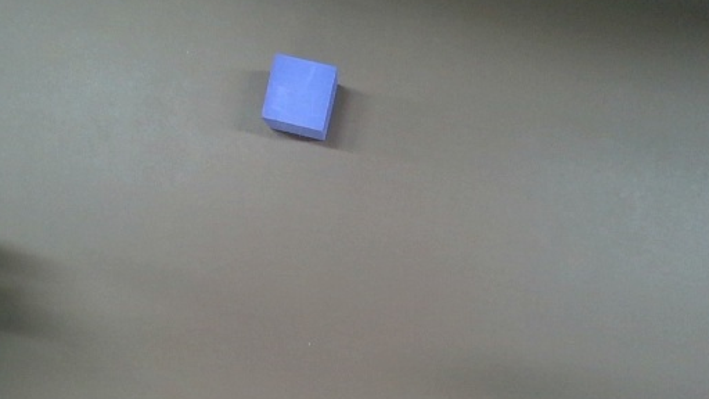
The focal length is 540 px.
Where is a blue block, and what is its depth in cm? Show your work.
Pixel: (301, 90)
Edge pixels: (292, 132), (308, 59)
Apparent size = sqrt((308 - 292)^2 + (132 - 59)^2) = 75 px
Real size: about 6.7 cm
Depth = focal length * real size / apparent size = 540 * 6.7 / 75 = 48.2 cm
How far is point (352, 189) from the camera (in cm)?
56.1
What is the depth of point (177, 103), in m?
0.560
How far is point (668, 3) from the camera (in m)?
0.531
